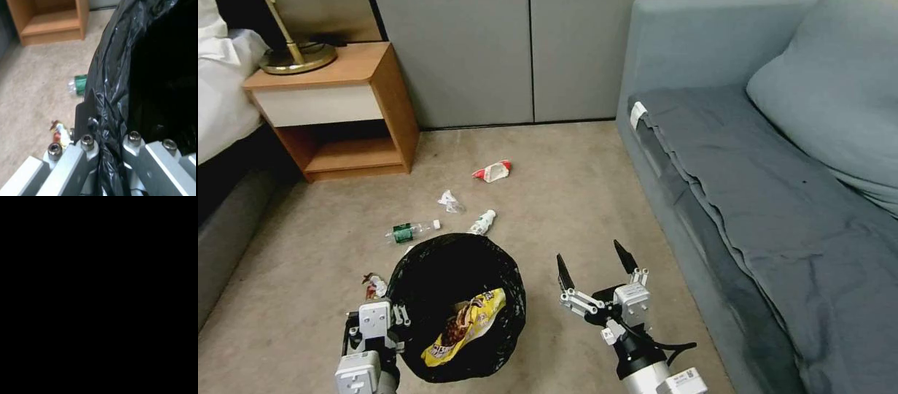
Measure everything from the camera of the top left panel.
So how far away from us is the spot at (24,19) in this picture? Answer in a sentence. That's 96.8 cm.
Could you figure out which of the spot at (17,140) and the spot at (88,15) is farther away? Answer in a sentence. It's the spot at (88,15).
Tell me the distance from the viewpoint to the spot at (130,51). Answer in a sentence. It's 11.3 cm away.
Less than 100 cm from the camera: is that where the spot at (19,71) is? Yes.
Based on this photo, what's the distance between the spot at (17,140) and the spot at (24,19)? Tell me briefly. About 67.0 cm.
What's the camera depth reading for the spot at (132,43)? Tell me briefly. Roughly 11.3 cm.
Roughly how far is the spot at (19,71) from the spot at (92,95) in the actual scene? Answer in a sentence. The distance is about 82.2 cm.
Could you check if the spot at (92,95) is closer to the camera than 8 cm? No.
